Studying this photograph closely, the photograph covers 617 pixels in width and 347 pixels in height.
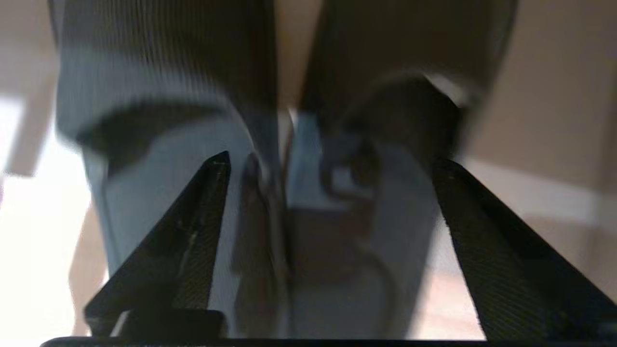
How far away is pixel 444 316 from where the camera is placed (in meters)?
0.252

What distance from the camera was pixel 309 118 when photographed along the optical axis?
0.163 metres

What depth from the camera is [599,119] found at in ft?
0.610

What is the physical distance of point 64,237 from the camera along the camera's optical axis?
0.713 feet

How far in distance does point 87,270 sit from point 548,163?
31.1cm

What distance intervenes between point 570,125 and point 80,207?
323 mm

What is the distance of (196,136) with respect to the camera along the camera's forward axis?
0.156 metres

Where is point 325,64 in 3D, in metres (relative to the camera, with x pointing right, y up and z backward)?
(0.008, 0.054, -0.153)

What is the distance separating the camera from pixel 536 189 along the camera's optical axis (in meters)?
0.182

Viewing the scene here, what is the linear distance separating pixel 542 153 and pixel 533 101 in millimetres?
31

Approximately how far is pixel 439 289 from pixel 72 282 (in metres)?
0.275

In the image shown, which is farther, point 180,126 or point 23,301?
point 23,301

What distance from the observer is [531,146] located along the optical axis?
0.598 ft

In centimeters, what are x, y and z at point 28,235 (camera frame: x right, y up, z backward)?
(-19.5, -4.3, -21.5)

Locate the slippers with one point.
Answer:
[159, 97]

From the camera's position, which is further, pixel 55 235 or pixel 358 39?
pixel 55 235

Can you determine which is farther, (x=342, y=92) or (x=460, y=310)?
(x=460, y=310)

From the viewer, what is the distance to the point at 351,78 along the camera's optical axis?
0.151 metres
